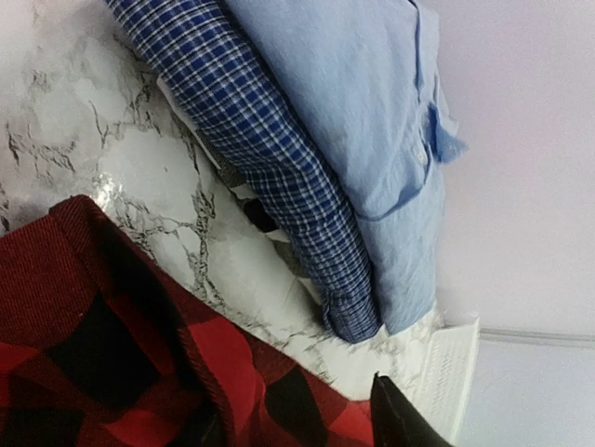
Q1. To put the light blue shirt near (351,62) where the plaid cloth near (218,78) is, should it go right or left in the photo?
A) left B) right
A1. A) left

Q2. Which vertical direction in the image takes the gripper toward the light blue shirt near (351,62), down or up?
A) up B) down
A2. A) up

